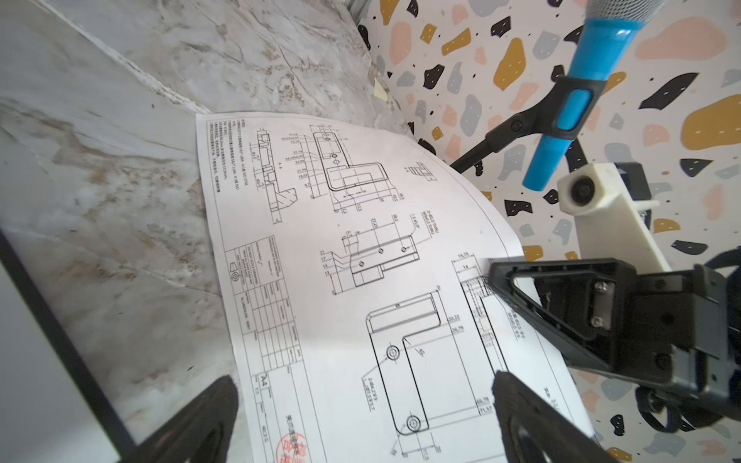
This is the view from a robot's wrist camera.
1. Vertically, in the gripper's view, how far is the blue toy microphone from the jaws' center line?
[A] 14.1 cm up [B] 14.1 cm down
A
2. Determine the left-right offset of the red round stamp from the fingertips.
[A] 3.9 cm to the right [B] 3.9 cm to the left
B
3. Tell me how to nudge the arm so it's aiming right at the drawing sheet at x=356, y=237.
0.4 cm to the left, then 1.1 cm up.
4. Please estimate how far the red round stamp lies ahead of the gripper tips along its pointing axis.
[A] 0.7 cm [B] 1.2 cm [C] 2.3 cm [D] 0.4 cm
C
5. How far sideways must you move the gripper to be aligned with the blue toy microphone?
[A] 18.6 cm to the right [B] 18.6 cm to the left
A
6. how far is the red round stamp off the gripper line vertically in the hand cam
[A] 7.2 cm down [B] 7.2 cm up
A
